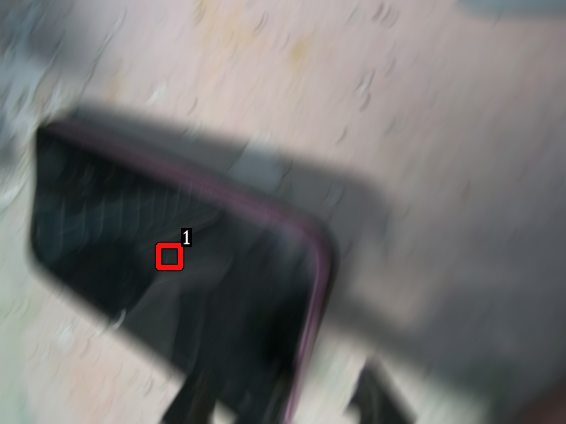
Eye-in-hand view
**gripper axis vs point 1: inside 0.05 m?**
yes

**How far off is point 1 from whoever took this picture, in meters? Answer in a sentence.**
It's 0.131 m away.

